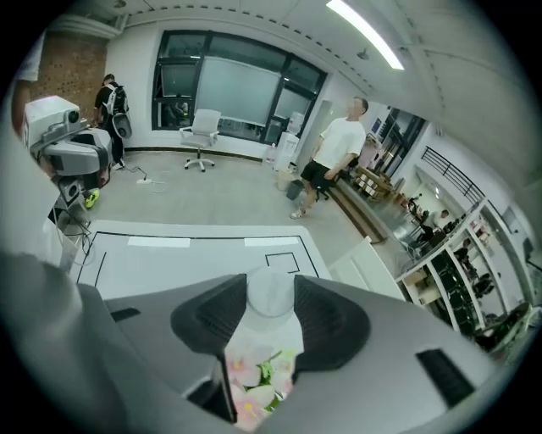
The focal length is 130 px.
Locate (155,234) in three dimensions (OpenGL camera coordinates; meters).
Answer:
(-0.340, -0.059, -0.294)

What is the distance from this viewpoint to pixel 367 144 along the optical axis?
2898mm

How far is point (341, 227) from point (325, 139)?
1483 millimetres

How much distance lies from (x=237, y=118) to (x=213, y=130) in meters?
0.992

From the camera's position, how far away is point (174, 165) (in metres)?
1.805

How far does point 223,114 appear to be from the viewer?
2264mm

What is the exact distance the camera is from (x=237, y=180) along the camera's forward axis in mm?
2044

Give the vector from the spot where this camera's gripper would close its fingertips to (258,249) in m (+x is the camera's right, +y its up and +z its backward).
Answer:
(-0.033, -0.054, -0.270)

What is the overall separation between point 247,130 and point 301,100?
1.471 meters

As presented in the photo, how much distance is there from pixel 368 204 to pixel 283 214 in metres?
2.380

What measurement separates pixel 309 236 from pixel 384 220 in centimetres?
300.6

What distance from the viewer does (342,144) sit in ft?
3.716

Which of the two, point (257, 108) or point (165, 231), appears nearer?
point (165, 231)

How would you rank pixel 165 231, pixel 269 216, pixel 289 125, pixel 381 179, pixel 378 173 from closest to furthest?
1. pixel 165 231
2. pixel 269 216
3. pixel 289 125
4. pixel 381 179
5. pixel 378 173

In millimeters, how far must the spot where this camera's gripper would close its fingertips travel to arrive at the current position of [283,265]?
277

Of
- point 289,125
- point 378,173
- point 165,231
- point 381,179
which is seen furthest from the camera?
point 378,173

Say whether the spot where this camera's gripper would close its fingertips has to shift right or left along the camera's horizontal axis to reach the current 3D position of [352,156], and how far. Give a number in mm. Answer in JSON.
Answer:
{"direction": "right", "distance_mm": 821}

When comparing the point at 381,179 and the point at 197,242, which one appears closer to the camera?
the point at 197,242

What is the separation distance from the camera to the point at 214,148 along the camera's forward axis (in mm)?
2461

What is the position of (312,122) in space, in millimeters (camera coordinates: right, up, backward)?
(941, 2148, -2542)

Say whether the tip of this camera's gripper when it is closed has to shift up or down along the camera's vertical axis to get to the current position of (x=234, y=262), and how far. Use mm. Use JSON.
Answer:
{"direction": "down", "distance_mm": 77}

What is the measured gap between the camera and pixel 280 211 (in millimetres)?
1821

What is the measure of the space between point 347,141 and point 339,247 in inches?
53.54

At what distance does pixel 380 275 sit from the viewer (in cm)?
41.1

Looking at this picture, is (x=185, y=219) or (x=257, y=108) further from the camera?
(x=257, y=108)

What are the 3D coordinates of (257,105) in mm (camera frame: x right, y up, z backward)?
(-330, 2408, -2317)

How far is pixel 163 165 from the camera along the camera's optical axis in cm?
172.4
